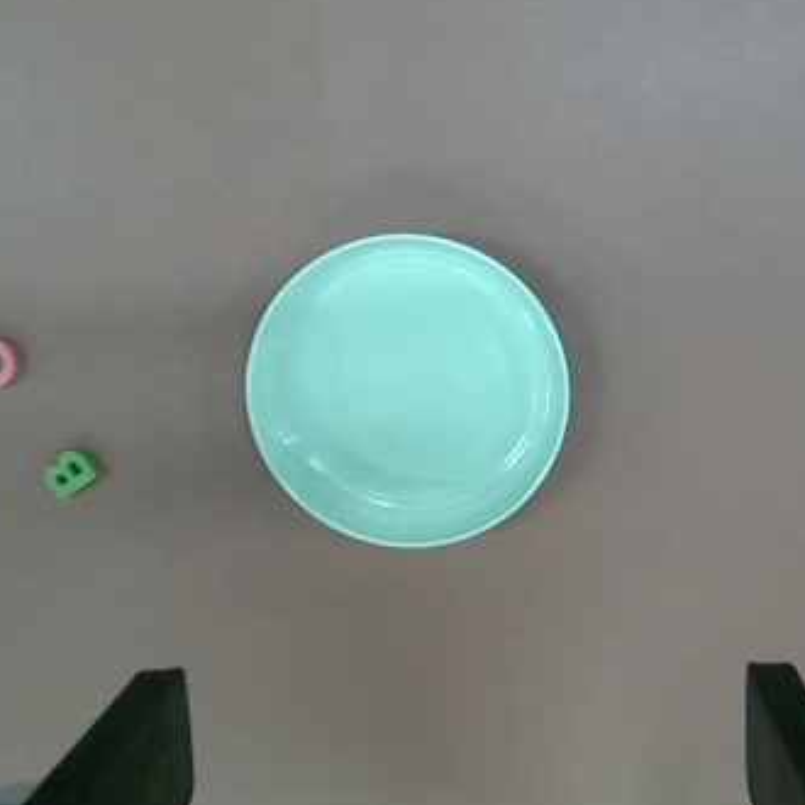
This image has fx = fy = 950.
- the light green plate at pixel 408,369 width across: 19.8 centimetres
